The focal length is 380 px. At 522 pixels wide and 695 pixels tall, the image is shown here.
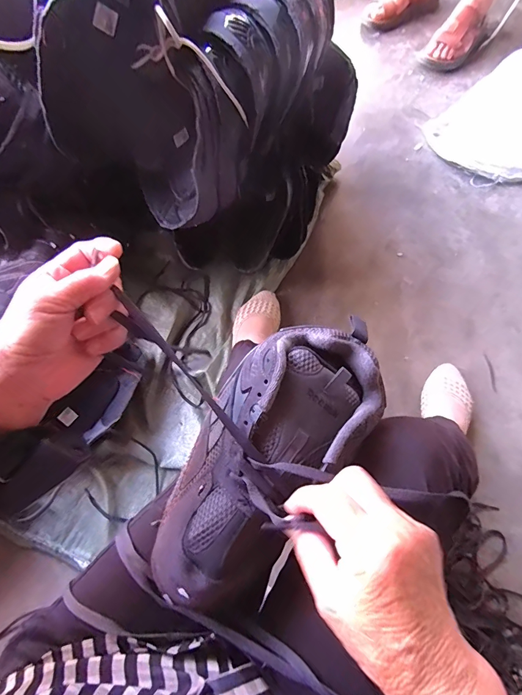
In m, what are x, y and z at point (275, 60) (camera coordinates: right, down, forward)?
(0.020, -0.408, 0.533)

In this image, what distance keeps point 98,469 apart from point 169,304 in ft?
1.163

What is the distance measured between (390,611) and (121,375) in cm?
63.7

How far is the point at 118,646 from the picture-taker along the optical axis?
0.287 metres

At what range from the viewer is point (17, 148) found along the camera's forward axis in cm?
53.6

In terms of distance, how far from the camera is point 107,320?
11.38 inches

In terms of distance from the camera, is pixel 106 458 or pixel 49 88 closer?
pixel 49 88

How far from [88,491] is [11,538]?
13.2 centimetres

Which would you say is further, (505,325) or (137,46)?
(505,325)

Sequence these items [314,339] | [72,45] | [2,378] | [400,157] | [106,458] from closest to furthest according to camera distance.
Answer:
[2,378]
[314,339]
[72,45]
[106,458]
[400,157]

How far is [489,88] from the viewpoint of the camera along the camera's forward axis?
100.8cm

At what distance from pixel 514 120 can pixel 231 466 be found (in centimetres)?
114.8

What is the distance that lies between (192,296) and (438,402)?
54.4 cm

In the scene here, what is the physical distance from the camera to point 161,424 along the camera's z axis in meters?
0.738

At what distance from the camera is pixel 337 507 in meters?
0.224

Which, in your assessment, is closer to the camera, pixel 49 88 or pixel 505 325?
pixel 49 88

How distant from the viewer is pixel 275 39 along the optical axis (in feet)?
1.721

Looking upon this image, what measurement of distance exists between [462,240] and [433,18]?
0.821 meters

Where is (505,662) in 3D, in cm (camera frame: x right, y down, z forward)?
(37.5, 48.4, 57.7)

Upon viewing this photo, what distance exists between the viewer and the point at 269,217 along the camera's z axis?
0.803 meters

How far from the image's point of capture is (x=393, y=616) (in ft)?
0.628

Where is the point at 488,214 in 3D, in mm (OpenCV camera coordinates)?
(539, -316, 894)

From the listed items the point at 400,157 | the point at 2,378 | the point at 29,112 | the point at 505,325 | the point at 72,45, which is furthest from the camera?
the point at 400,157
